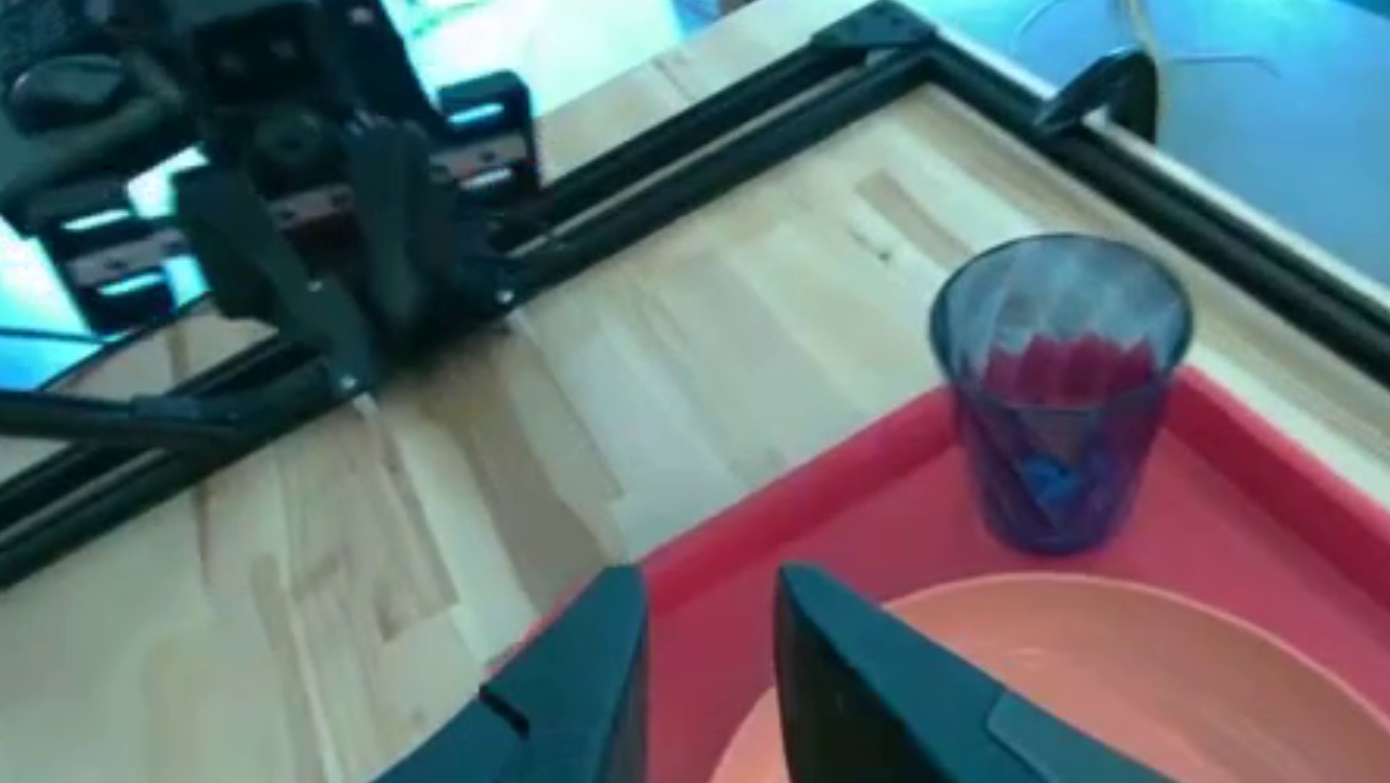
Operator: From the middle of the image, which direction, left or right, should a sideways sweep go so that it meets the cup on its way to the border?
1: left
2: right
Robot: 2
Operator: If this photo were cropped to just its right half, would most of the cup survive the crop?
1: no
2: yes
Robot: 2
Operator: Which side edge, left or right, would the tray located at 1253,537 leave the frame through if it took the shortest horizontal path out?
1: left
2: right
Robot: 2
